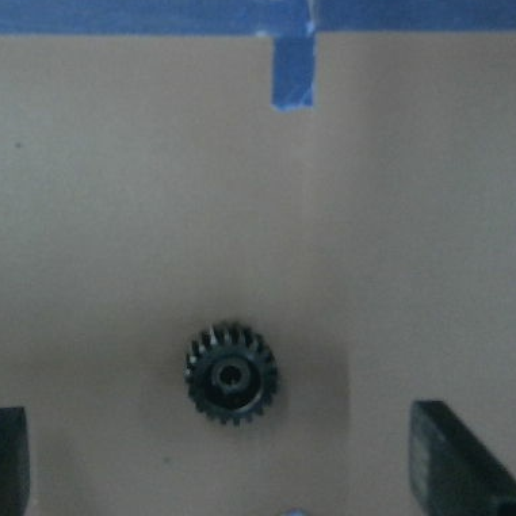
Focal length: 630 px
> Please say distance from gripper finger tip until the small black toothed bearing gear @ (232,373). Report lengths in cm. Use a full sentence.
The Euclidean distance from the gripper fingertips to the small black toothed bearing gear @ (232,373) is 1.9 centimetres.
